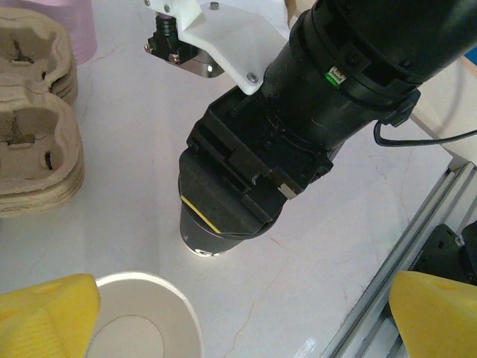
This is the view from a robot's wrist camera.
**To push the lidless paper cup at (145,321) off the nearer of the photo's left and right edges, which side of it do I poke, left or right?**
right

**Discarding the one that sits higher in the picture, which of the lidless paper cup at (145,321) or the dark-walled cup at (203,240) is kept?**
the lidless paper cup

